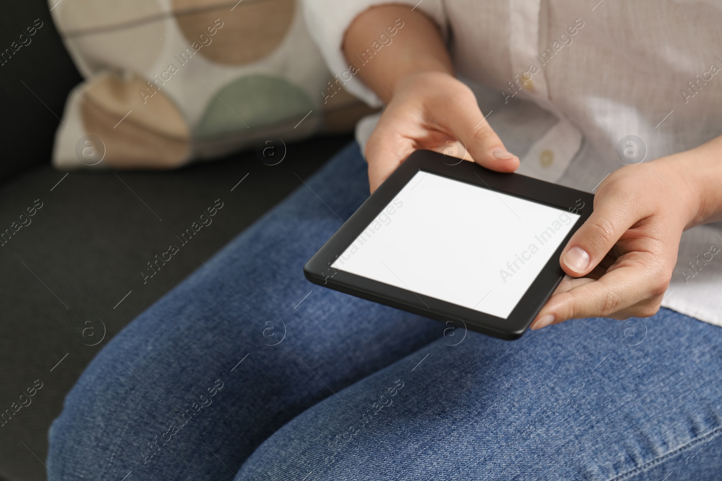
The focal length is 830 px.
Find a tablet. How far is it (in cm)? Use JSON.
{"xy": [455, 244], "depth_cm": 46.3}
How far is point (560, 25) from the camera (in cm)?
53.5
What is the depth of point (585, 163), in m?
0.562
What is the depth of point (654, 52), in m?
0.504
